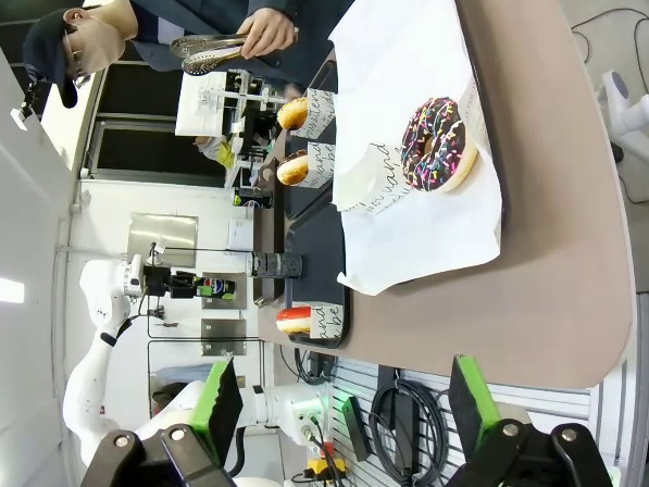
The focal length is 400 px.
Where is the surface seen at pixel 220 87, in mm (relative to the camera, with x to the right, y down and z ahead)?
(-782, -1175, 2760)

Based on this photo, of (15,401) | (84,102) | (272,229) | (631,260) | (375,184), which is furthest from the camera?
(84,102)

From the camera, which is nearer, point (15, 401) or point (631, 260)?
point (631, 260)

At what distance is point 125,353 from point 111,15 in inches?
143.17

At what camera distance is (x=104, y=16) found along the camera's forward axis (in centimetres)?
63.0

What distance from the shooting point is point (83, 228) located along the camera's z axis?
3.623 meters

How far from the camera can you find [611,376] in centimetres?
29.9

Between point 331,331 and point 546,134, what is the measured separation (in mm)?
436

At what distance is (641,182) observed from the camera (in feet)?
2.785

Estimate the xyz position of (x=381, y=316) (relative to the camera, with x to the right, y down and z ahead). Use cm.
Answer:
(7.3, 9.4, 50.1)

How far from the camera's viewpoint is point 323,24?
28.98 inches

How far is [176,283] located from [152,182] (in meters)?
3.467

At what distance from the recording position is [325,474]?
2.885ft

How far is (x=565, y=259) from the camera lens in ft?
0.787

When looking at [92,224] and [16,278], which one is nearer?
[16,278]

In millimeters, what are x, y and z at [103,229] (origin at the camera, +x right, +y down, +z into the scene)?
(-2292, -155, 3693)

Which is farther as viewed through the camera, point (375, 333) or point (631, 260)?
point (375, 333)

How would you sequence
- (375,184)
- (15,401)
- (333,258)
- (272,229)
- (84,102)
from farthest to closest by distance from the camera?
(84,102)
(15,401)
(272,229)
(333,258)
(375,184)

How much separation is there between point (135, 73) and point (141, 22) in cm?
404.5

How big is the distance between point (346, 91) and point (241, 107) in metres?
2.514

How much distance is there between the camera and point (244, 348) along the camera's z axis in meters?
3.903

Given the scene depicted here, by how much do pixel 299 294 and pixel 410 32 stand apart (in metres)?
0.547

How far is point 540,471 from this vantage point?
0.253 feet
